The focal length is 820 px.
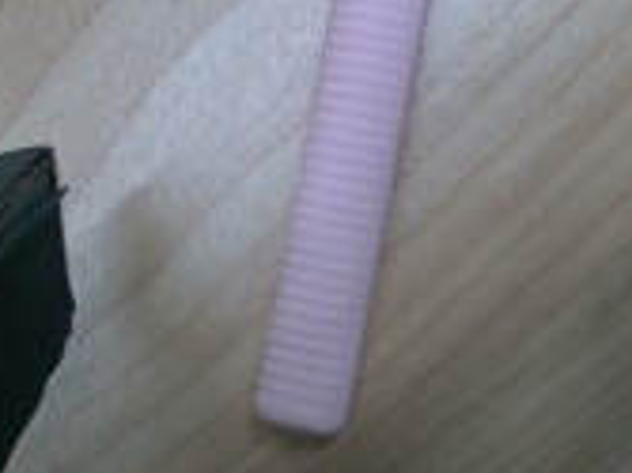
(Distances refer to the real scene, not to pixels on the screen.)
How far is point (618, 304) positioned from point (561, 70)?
0.111 ft

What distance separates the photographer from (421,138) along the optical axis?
115mm

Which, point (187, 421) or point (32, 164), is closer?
point (32, 164)

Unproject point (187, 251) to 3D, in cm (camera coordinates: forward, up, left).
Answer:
(11.7, -0.2, 1.8)

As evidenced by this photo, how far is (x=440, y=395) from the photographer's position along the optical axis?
115 mm

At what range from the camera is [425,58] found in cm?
11.6

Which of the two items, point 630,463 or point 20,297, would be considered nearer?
point 20,297

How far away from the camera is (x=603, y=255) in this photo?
0.114 meters

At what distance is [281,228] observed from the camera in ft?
0.381

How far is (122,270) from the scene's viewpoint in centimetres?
11.7

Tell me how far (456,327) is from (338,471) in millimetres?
26

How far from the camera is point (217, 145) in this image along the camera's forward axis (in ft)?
0.383

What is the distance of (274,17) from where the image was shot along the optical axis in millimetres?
117

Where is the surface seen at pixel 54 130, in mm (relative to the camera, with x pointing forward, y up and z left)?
(118, 15, 38)

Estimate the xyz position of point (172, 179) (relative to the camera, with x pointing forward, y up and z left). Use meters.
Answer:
(0.117, 0.008, 0.020)

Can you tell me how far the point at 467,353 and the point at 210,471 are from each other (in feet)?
0.130

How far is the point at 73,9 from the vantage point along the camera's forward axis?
11.8 centimetres

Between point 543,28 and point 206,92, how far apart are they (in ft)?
0.160

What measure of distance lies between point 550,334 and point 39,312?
67 mm

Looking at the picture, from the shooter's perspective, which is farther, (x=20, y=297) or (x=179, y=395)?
(x=179, y=395)

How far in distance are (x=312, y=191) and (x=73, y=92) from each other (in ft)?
0.126
